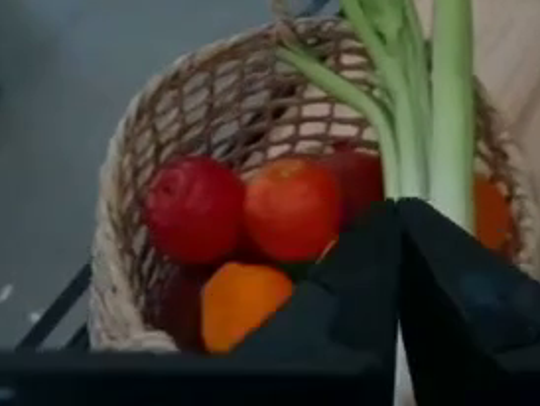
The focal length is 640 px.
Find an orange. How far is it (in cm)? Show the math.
Location: (249, 290)
Opposite edges: (201, 331), (270, 269)
Apparent span = sqrt((270 - 201)**2 + (331 - 269)**2) = 93 px
Physical span ~ 6.6 cm
Distance from the camera = focal length * physical span / apparent span = 640 * 6.6 / 93 = 45.4 cm
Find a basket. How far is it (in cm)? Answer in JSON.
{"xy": [231, 107], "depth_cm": 51.6}
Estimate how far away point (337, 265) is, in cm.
7.7
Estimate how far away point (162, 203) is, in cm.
46.6
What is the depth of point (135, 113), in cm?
39.9
